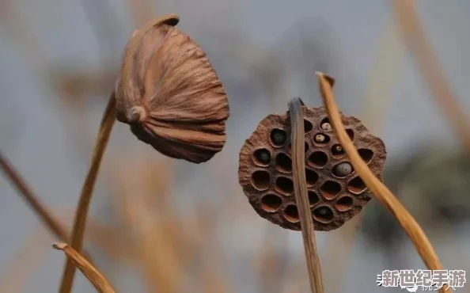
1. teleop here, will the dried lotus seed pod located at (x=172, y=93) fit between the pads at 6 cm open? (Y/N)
N.
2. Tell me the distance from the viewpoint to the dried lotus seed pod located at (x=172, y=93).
50.1 cm.
